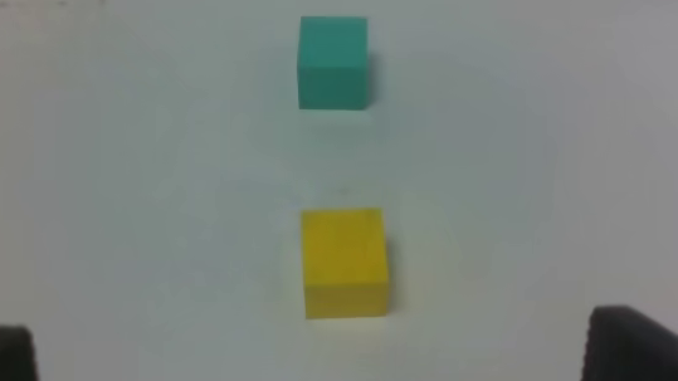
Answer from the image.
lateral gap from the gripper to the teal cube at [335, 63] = 3.2 cm to the right
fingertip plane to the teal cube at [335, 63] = 32.1 cm
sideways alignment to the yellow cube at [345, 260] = 3.0 cm to the right
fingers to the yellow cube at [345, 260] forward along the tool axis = 21.2 cm
